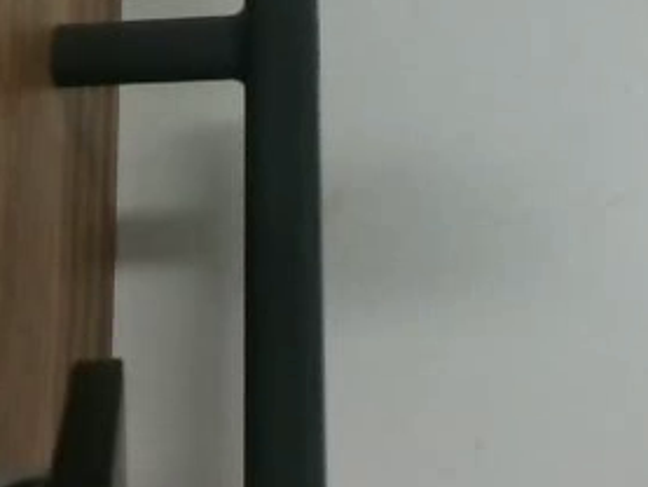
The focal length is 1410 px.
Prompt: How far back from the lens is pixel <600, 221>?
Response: 33.4 cm

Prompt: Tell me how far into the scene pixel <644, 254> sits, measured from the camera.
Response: 33.1 cm

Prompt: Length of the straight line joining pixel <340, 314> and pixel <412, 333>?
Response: 1.7 cm

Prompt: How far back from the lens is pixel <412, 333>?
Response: 33.2 cm

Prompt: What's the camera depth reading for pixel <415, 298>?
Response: 33.4 cm

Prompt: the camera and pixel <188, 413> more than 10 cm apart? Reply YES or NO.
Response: YES

